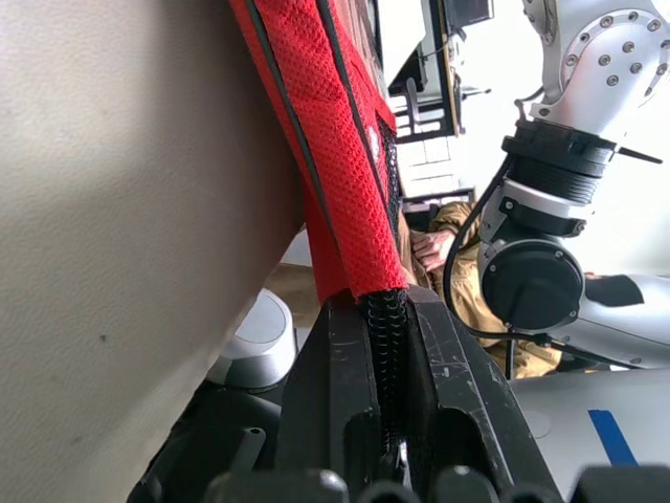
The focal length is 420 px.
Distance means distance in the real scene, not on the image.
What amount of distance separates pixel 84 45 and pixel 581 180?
0.266 m

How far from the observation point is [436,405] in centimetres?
6.1

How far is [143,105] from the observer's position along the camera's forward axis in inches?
3.77

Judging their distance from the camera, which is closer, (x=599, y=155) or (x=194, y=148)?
(x=194, y=148)

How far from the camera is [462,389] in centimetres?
6.3

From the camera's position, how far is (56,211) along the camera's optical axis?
0.077 metres

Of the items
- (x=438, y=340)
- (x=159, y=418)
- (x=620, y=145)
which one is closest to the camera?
(x=438, y=340)

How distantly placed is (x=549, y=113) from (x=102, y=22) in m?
0.252

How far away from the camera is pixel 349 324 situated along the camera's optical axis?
0.075 meters

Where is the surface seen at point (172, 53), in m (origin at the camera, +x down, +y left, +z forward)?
(-0.050, 0.041, 0.103)

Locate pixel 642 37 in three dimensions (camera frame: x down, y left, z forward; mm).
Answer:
(-119, -168, 224)

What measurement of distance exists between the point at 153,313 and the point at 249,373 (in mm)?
229

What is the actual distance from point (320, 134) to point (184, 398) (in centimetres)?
7.4

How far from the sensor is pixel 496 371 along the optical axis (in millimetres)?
67

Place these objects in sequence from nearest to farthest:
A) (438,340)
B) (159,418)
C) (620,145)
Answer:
(438,340) → (159,418) → (620,145)

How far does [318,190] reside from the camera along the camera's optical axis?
7.5 cm

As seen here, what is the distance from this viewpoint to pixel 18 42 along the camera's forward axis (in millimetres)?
71

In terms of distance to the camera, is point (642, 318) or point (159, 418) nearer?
point (159, 418)

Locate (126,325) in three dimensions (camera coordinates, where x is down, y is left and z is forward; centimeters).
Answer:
(1.6, 4.5, 9.0)

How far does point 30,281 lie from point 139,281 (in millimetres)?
23

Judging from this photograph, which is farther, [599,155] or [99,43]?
[599,155]

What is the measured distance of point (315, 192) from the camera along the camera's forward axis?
77 millimetres

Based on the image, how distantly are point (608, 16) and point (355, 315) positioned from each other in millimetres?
256
